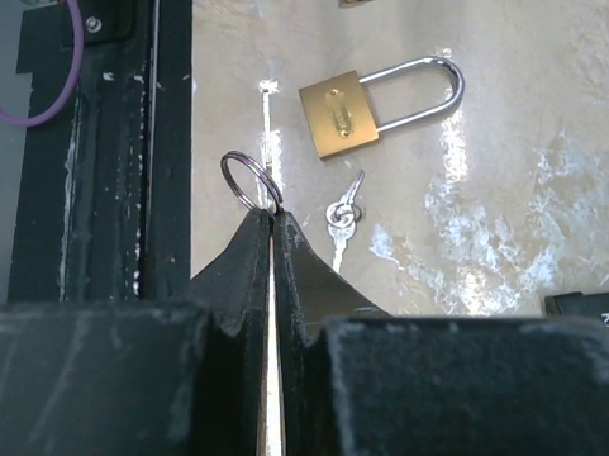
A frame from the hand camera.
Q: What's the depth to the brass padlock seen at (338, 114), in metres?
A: 0.359 metres
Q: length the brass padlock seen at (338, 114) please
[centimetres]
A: 11.5 centimetres
